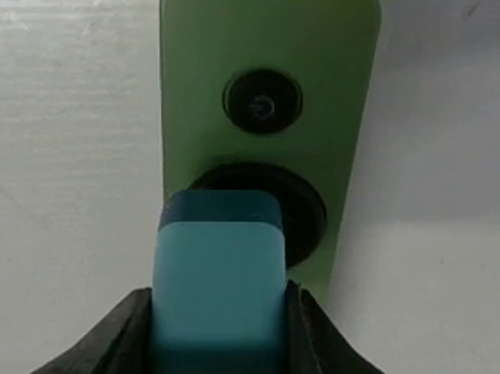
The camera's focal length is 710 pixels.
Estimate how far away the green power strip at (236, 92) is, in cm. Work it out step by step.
Physical size ≈ 4.4 cm
Opposite edges: (162, 78), (361, 117)
Size in pixels = √((361 - 162)² + (117 - 78)²) = 203 px
Depth = focal length × physical size / size in pixels = 710 × 4.4 / 203 = 15.4 cm
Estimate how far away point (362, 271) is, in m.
0.23
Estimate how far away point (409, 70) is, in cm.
17.9
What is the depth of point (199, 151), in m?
0.17
